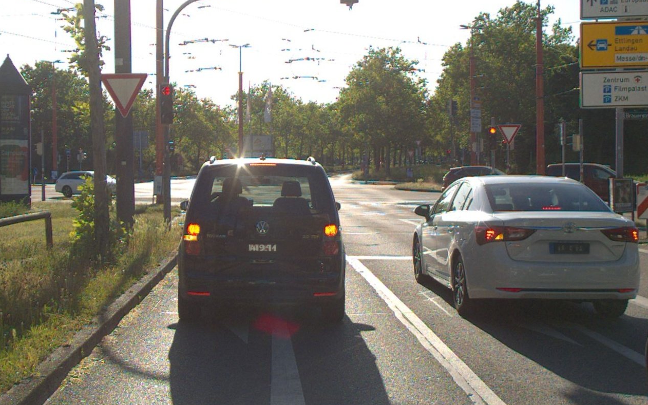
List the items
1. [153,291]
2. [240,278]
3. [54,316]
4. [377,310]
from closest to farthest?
1. [54,316]
2. [240,278]
3. [377,310]
4. [153,291]

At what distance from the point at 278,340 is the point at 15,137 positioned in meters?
24.3

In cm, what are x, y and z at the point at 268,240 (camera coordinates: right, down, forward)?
(-55, 36, 805)

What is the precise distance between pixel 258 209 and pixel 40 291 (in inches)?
106

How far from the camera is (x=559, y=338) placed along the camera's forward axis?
7852 millimetres

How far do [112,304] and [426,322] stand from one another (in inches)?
127

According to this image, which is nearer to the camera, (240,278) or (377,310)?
(240,278)

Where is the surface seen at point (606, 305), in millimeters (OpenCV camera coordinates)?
(3048, 1053, 9243)

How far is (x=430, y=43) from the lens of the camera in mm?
34991

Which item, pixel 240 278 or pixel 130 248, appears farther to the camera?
pixel 130 248

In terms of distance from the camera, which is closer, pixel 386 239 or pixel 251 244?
pixel 251 244

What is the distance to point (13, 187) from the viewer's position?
29.1 meters

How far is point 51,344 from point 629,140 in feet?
241

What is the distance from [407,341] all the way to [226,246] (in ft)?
6.20

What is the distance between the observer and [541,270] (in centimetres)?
829

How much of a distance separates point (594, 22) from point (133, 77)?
13892mm

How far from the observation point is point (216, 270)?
7972 millimetres

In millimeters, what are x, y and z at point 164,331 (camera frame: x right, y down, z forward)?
(-1522, 1175, 7862)

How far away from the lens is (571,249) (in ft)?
27.5

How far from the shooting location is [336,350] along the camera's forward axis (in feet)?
24.2

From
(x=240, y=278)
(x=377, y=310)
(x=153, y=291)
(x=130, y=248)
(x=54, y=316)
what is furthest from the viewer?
(x=130, y=248)

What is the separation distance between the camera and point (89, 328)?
7216 mm

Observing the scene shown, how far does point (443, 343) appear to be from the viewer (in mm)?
7446
